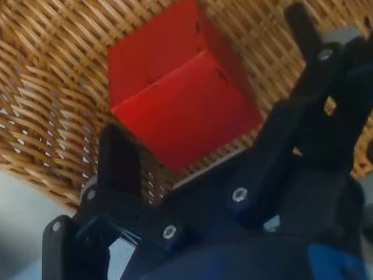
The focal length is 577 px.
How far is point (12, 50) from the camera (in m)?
0.280
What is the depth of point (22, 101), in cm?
27.8
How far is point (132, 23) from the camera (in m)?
0.279
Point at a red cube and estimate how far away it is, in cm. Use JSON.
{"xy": [182, 97], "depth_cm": 24.5}
